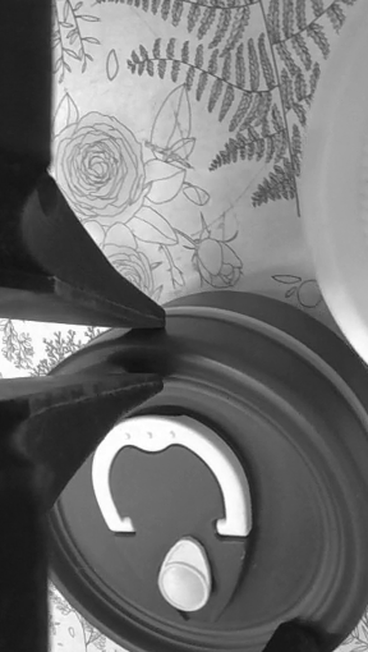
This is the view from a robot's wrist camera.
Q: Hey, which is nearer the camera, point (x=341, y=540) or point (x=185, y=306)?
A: point (x=341, y=540)
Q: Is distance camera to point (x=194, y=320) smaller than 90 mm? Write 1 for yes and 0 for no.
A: 0
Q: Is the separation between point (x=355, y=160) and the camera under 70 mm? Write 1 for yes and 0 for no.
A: 0
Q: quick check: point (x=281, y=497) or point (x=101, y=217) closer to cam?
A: point (x=281, y=497)
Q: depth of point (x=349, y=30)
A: about 106 mm
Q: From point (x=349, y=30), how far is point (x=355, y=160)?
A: about 24 mm
